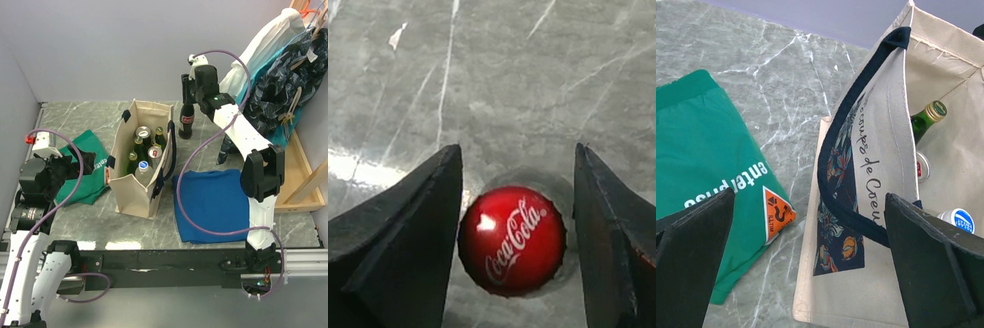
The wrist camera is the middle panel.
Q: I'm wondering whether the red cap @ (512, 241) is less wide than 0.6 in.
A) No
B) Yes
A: A) No
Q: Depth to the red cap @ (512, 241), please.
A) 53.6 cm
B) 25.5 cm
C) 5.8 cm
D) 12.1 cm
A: D) 12.1 cm
